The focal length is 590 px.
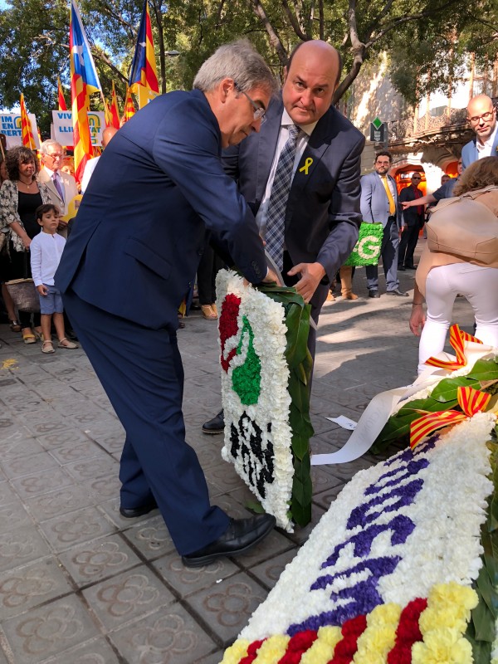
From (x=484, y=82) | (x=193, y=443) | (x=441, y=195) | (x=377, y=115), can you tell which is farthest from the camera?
(x=377, y=115)

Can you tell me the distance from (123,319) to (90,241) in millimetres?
307

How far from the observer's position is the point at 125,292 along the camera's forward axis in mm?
2111

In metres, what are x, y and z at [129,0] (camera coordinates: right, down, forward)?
(-3.61, -10.04, 17.75)

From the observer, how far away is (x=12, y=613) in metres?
2.09

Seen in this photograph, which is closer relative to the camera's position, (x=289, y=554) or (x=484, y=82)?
(x=289, y=554)

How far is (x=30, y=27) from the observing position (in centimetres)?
1952

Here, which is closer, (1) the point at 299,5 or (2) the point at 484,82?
(1) the point at 299,5

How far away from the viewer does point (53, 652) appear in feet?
6.28

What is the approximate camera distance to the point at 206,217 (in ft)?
6.50

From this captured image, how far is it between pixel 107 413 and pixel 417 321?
7.34ft

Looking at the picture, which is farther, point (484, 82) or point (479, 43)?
point (484, 82)

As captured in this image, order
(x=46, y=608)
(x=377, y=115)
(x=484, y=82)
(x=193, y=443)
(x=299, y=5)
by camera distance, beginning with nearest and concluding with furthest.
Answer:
(x=46, y=608) < (x=193, y=443) < (x=299, y=5) < (x=484, y=82) < (x=377, y=115)

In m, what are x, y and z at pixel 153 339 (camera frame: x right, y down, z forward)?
(-0.37, 0.03, 2.24)

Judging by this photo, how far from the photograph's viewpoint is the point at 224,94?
2.07m

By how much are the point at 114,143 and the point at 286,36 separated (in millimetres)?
19164

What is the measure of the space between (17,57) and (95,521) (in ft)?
75.4

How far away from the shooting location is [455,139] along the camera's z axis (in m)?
28.4

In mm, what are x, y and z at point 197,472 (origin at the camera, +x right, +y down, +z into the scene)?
(-205, 556, 2314)

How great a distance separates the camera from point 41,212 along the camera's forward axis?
6.04 metres

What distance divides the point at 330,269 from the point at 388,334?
3776 mm

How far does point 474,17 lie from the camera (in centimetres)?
1469

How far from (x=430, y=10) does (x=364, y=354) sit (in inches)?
478
